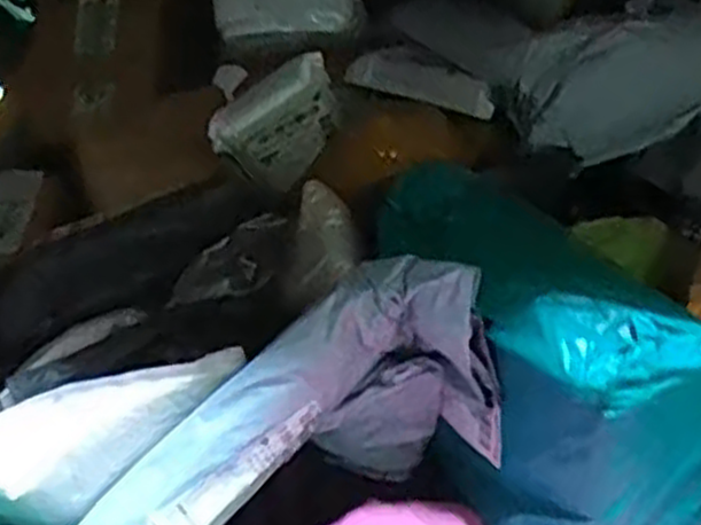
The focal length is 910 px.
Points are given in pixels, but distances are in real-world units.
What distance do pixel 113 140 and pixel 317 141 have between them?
0.541ft

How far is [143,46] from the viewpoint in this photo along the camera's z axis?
82.7cm

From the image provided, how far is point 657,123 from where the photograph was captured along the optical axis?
2.353 feet

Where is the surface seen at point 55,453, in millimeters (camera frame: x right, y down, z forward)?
(-176, 114, 532)

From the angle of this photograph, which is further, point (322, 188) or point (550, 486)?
point (322, 188)

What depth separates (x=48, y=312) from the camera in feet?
2.060

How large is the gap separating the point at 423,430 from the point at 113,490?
8.77 inches

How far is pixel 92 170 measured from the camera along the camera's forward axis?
70.6cm

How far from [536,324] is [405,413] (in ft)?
0.549

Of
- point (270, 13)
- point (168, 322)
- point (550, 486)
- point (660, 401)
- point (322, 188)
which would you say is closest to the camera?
point (660, 401)

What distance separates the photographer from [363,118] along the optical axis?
749 mm

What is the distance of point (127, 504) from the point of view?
543mm

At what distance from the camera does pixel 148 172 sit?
726mm

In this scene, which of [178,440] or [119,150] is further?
[119,150]

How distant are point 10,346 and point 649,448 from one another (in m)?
0.422

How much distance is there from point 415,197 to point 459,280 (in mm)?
99

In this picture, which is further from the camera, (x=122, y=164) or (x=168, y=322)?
(x=122, y=164)

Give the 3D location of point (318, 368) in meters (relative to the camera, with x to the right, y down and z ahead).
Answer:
(-0.020, 0.065, 0.559)

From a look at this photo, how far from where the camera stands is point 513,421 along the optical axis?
0.556 m

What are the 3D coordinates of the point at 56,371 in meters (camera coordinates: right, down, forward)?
(-0.184, 0.069, 0.558)

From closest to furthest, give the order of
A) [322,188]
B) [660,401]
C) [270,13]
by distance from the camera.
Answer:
[660,401]
[322,188]
[270,13]

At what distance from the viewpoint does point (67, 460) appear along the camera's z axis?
535 millimetres

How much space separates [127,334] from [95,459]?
3.35 inches
